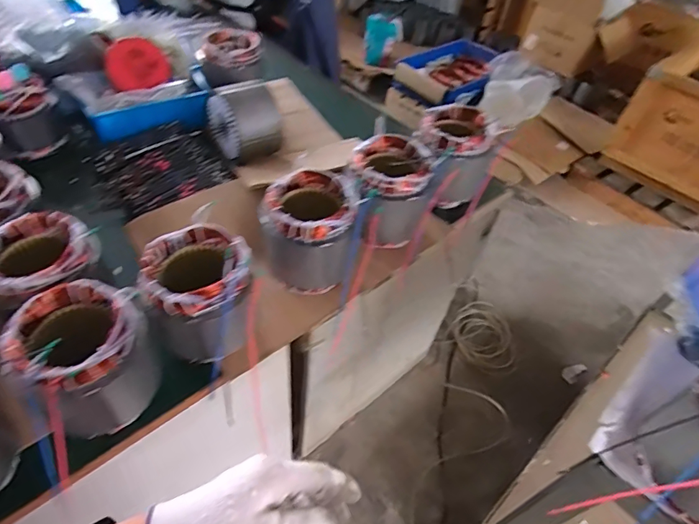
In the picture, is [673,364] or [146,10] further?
[146,10]

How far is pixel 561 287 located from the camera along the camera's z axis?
6.839ft

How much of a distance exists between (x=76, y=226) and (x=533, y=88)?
2600mm

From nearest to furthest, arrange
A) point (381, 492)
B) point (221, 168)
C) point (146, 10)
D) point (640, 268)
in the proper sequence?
point (221, 168) → point (381, 492) → point (146, 10) → point (640, 268)

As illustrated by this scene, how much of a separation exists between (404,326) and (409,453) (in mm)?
462

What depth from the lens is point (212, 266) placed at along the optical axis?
2.194ft

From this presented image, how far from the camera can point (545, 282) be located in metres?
2.12

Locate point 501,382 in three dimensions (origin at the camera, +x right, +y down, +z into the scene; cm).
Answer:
(55.1, 44.1, 166.8)

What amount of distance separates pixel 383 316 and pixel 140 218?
58.9 centimetres

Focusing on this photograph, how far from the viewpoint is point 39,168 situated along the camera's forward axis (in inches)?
38.50

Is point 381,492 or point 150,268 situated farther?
point 381,492

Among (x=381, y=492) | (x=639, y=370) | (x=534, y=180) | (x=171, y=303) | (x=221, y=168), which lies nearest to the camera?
(x=171, y=303)

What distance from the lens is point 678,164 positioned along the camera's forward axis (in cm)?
227.0

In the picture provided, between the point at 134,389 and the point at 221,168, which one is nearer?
the point at 134,389

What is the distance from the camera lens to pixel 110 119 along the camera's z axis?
3.288 feet

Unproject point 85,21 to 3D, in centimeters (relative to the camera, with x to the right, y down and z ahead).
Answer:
(-75.5, -68.8, 122.7)

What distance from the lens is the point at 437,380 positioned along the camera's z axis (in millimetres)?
1610

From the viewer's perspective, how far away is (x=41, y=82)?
951 millimetres

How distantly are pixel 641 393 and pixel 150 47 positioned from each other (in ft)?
3.90

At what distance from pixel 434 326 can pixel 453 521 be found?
57.0 centimetres

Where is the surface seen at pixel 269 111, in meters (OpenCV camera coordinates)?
(-0.174, -0.326, 0.956)

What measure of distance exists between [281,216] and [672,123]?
2.37 meters

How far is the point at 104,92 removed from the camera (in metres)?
1.06
